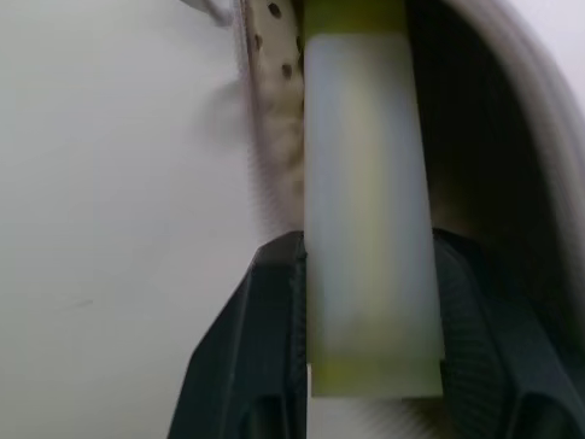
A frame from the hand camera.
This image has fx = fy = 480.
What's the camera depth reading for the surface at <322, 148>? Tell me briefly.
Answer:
Depth: 9.4 cm.
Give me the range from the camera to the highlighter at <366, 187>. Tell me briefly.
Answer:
Depth: 8.8 cm.
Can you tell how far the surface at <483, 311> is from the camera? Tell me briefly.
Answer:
Close to 6.3 cm.
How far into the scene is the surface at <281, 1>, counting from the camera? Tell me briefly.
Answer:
About 10.8 cm.
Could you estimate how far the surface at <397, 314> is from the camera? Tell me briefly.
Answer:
Maybe 7.9 cm.
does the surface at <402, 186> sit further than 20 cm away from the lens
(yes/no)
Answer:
No.
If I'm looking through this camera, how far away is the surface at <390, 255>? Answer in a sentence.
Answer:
That's 8.3 cm.
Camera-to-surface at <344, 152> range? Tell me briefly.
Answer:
Approximately 9.2 cm.
